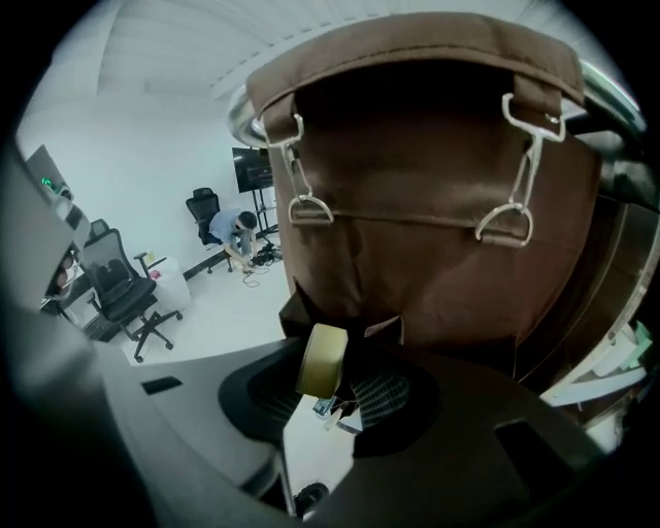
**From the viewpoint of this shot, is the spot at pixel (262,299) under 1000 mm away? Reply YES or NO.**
NO.

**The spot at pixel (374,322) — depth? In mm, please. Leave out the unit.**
141

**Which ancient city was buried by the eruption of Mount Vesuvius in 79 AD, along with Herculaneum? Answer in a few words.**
Pompeii

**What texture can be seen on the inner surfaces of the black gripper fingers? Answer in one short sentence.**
They have a fine grid-like mesh texture.

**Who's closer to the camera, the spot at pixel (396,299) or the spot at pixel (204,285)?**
spot at pixel (396,299)

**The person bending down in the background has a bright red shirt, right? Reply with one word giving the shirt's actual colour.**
Blue

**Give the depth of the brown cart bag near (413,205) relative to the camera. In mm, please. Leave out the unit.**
75

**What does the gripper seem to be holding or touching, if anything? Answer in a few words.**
A yellowish roll, like tape

